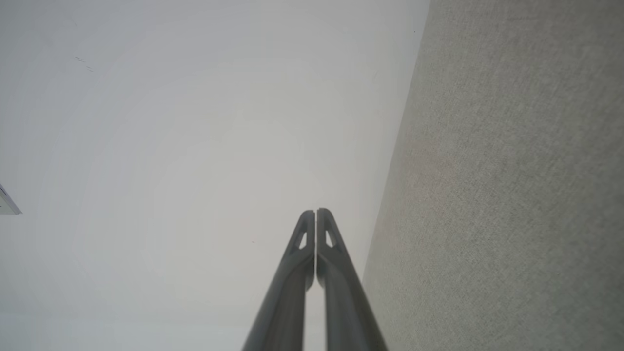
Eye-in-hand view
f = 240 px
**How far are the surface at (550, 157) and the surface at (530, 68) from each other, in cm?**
I get 5.9 centimetres.

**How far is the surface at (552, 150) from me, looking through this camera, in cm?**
The depth is 13.2 centimetres.

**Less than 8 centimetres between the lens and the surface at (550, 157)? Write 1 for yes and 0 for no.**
0

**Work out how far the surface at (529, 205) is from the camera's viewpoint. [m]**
Somewhere near 0.146 metres.

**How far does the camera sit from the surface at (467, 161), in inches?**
Looks like 8.1 inches.

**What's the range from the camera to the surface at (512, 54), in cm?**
Estimated at 16.1 centimetres.

